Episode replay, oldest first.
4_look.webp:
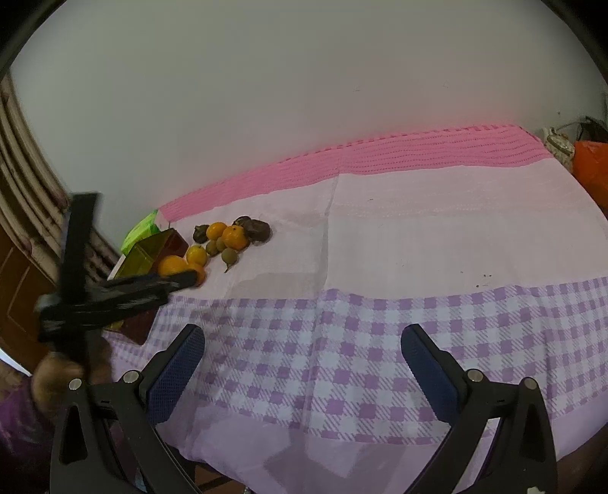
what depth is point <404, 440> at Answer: ~5.0 inches
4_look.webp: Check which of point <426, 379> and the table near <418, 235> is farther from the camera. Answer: The table near <418, 235>
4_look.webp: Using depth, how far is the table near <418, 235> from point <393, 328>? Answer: ~5.0 inches
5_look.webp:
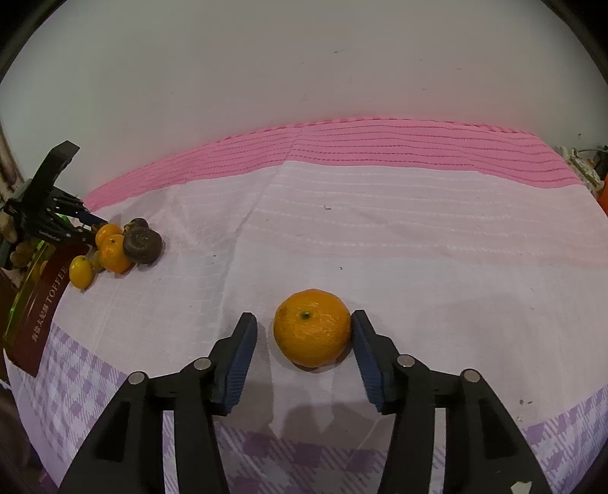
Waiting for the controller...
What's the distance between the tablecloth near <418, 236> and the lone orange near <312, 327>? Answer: ~4.4 inches
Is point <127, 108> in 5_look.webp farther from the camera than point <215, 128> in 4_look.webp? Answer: No
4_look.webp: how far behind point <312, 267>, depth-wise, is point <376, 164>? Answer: ~4.3 inches
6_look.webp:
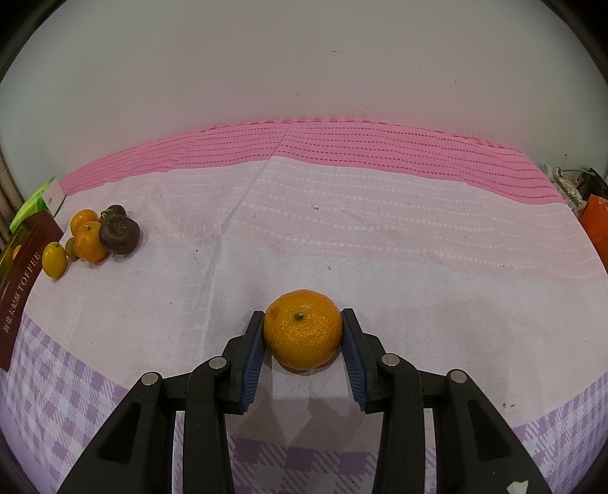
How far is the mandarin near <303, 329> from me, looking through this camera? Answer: ~3.8 inches
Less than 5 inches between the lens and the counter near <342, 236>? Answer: No
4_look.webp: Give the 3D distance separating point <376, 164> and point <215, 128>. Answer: ~16.3 inches
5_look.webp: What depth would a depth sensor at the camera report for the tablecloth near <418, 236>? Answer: ~6.3 inches
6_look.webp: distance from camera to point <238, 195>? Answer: ~8.0 inches
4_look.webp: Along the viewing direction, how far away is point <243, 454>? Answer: ~6.2 inches
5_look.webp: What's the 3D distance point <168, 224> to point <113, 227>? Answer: ~3.4 inches
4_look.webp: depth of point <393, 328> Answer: ~8.0 inches
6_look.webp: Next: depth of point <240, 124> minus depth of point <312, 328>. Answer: ~9.5 inches
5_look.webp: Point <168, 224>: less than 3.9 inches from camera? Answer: No
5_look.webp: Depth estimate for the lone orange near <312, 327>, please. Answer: ~4.0 inches
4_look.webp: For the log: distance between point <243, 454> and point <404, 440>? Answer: ~5.7 inches
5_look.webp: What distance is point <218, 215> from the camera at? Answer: ~8.5 inches
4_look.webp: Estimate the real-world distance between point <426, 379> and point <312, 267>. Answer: ~8.7 inches
